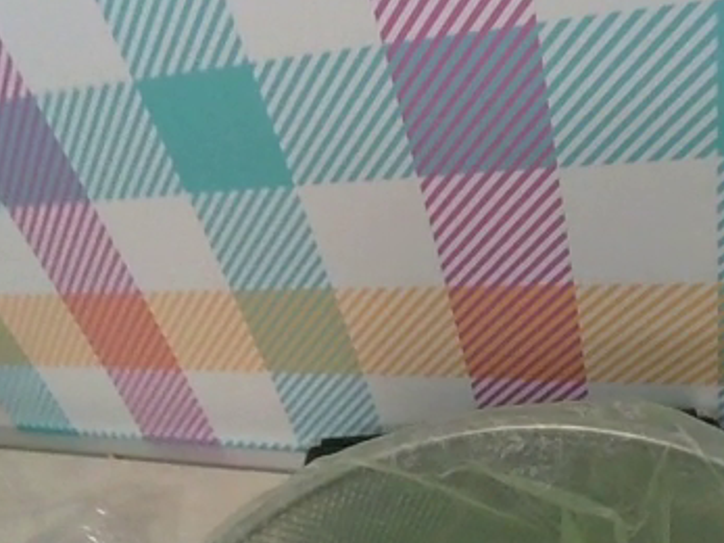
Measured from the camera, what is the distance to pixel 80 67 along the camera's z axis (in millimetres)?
551

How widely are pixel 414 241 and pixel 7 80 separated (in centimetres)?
30.1

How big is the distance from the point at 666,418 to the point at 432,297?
1.024ft

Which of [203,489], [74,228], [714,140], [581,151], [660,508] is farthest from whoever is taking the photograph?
[203,489]

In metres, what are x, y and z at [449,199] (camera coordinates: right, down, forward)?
(0.056, -0.045, 0.523)

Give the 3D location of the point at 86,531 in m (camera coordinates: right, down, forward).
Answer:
(-0.239, 0.226, 0.700)

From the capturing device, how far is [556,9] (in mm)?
430

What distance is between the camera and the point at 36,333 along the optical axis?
0.76 meters

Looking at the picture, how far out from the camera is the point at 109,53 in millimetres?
537

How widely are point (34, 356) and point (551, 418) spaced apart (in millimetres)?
623

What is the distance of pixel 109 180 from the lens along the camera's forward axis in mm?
607

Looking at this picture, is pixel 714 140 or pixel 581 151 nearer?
pixel 714 140

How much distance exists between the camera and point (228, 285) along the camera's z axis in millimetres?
636

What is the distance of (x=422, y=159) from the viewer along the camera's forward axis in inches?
20.13

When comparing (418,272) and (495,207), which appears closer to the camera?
(495,207)

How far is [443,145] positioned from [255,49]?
4.95 inches

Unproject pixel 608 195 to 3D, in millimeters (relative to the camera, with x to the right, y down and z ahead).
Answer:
(145, -44, 485)

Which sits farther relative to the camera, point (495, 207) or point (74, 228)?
point (74, 228)

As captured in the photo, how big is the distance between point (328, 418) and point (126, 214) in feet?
0.78

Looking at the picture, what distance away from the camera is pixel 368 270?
22.91 inches

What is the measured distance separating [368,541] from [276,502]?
4.4 centimetres

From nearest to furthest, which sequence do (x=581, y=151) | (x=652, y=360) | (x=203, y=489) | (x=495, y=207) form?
(x=581, y=151) → (x=495, y=207) → (x=652, y=360) → (x=203, y=489)

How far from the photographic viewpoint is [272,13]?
1.582 feet
